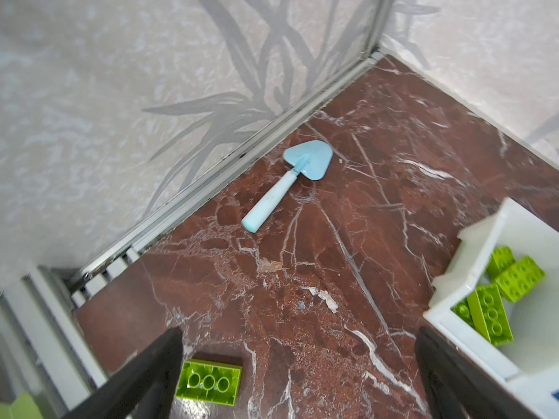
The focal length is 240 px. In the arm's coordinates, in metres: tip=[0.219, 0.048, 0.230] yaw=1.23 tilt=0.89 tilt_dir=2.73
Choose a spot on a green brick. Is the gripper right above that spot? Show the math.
Green brick: pixel (516, 281)
Spot straight below the gripper: (278, 329)
Offset right in the image ≈ 0.318 m
Offset up in the image ≈ 0.052 m
Image right, in the arm's axes = (cos(yaw), sin(yaw)) = (cos(1.23), sin(1.23)) = (0.334, 0.942)
Image up, in the arm's axes = (-sin(yaw), cos(yaw)) = (-0.942, 0.334)
Move = offset right · image right + offset up · image up = 0.318 · (0.334, 0.942) + 0.052 · (-0.942, 0.334) = (0.057, 0.317) m
Goal = tip + move = (0.219, 0.048) + (0.057, 0.317) = (0.276, 0.365) m
Distance to move = √(0.057² + 0.317²) = 0.322 m
Lined up (within 0.02 m)? 0.322 ≥ 0.02, so no
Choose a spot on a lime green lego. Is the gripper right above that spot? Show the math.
Lime green lego: pixel (486, 304)
Spot straight below the gripper: (278, 329)
Offset right in the image ≈ 0.264 m
Offset up in the image ≈ 0.026 m
Image right, in the arm's axes = (cos(yaw), sin(yaw)) = (cos(1.23), sin(1.23)) = (0.334, 0.942)
Image up, in the arm's axes = (-sin(yaw), cos(yaw)) = (-0.942, 0.334)
Move = offset right · image right + offset up · image up = 0.264 · (0.334, 0.942) + 0.026 · (-0.942, 0.334) = (0.064, 0.257) m
Goal = tip + move = (0.219, 0.048) + (0.064, 0.257) = (0.283, 0.305) m
Distance to move = √(0.064² + 0.257²) = 0.265 m
Lined up (within 0.02 m)? 0.265 ≥ 0.02, so no
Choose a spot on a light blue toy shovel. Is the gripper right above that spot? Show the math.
Light blue toy shovel: pixel (309, 156)
Spot straight below the gripper: (278, 329)
Offset right in the image ≈ 0.042 m
Offset up in the image ≈ 0.234 m
Image right, in the arm's axes = (cos(yaw), sin(yaw)) = (cos(1.23), sin(1.23)) = (0.334, 0.942)
Image up, in the arm's axes = (-sin(yaw), cos(yaw)) = (-0.942, 0.334)
Move = offset right · image right + offset up · image up = 0.042 · (0.334, 0.942) + 0.234 · (-0.942, 0.334) = (-0.206, 0.118) m
Goal = tip + move = (0.219, 0.048) + (-0.206, 0.118) = (0.013, 0.166) m
Distance to move = √((-0.206)² + 0.118²) = 0.237 m
Lined up (within 0.02 m)? 0.237 ≥ 0.02, so no
